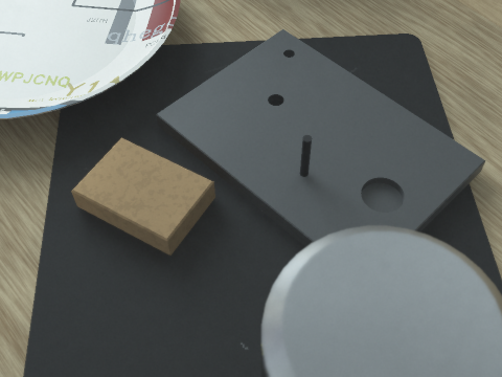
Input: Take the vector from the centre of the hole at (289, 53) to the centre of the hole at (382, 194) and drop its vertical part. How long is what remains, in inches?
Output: 4.2
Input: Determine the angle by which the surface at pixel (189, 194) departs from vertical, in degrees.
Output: 90
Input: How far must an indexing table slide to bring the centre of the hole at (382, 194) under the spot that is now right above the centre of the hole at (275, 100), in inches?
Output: 3.1
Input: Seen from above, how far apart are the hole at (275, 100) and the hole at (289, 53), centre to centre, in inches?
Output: 1.4
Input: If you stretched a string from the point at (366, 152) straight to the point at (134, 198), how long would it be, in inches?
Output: 4.5
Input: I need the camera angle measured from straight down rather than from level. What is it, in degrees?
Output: 36
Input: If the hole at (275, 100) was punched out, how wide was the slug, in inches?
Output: 0.3
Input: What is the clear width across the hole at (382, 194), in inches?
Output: 0.8
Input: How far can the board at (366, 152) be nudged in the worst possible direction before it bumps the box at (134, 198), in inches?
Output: 0.4
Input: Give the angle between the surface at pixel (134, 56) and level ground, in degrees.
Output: 28
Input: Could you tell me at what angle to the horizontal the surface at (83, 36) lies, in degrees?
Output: 0
